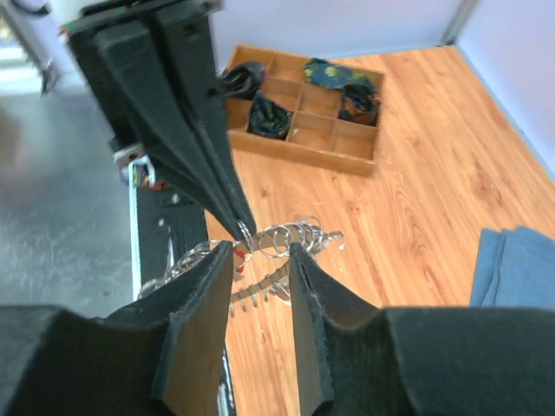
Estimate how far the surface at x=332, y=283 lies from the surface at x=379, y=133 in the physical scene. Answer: approx. 62.1 cm
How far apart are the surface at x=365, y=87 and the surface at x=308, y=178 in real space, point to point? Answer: approx. 22.8 cm
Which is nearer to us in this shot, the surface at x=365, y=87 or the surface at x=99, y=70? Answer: the surface at x=99, y=70
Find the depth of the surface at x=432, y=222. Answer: approx. 63.0 cm
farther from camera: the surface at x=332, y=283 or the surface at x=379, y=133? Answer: the surface at x=379, y=133
